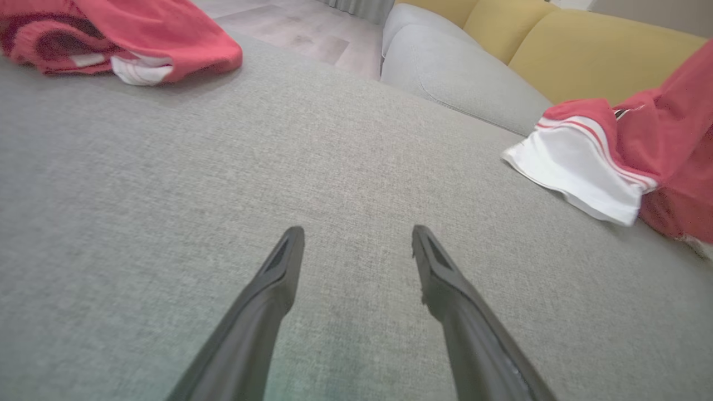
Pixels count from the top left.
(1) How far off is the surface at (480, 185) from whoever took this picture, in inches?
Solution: roughly 9.2 inches
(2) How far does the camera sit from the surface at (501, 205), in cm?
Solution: roughly 22.0 centimetres
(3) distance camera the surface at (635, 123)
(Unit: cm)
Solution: roughly 25.8 centimetres
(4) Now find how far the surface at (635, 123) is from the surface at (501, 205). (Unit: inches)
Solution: roughly 7.2 inches
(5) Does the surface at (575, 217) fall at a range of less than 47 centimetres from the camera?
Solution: yes
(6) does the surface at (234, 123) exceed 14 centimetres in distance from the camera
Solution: yes
